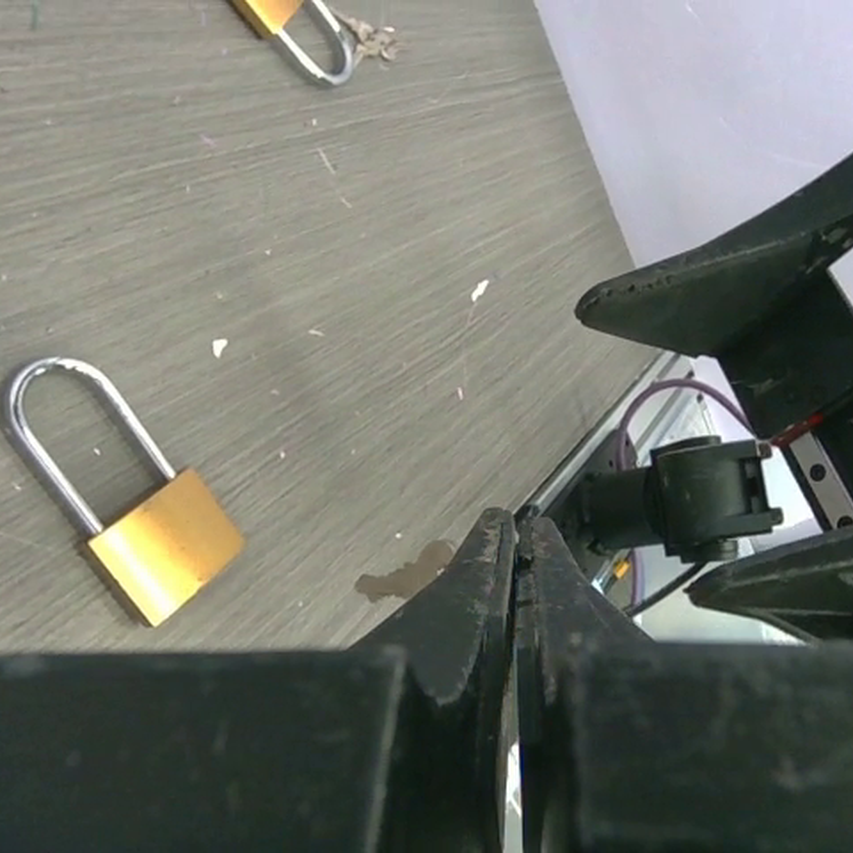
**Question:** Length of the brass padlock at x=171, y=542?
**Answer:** about 11.4 centimeters

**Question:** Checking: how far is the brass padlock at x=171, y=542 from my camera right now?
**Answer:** about 32.6 centimeters

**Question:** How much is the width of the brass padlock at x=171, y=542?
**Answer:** about 4.6 centimeters

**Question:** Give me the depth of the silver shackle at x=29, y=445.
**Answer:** about 30.0 centimeters

